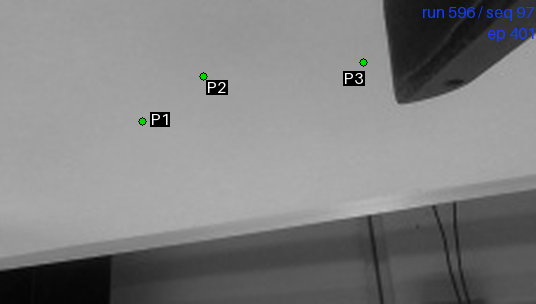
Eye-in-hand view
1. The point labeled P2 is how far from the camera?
270 millimeters.
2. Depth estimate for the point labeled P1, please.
308 millimeters.
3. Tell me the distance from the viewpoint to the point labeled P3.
266 millimeters.
